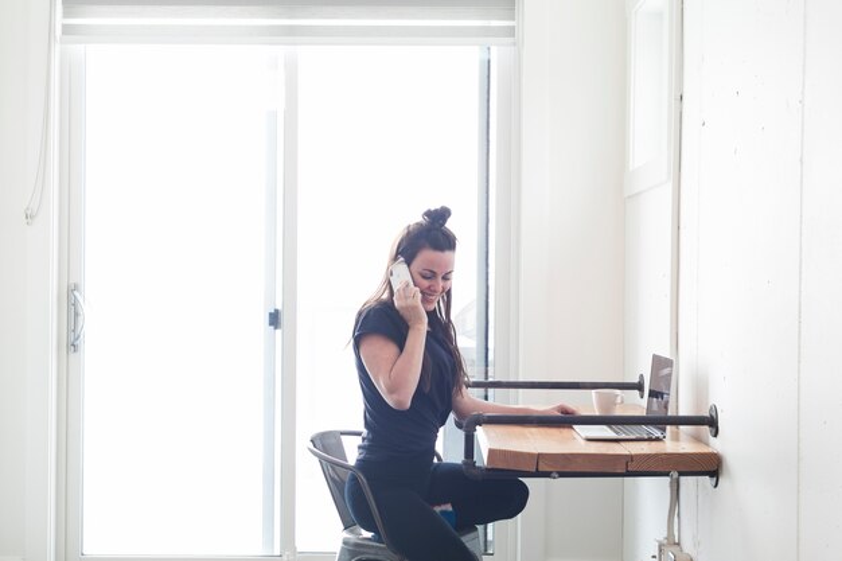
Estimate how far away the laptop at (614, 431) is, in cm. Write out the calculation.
Endpoints: (584, 440), (672, 360)
Actual size ≈ 32.4 cm
Apparent size = √((672 - 584)² + (440 - 360)²) = 119 px
Focal length ≈ 970 px
Distance from the camera = focal length · actual size / apparent size = 970 · 32.4 / 119 = 264.1 cm
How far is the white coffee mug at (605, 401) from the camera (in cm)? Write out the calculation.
Endpoints: (592, 401), (622, 401)
Actual size ≈ 8.3 cm
Apparent size = 622 - 592 = 30 px
Distance from the camera = focal length · actual size / apparent size = 970 · 8.3 / 30 = 268.4 cm
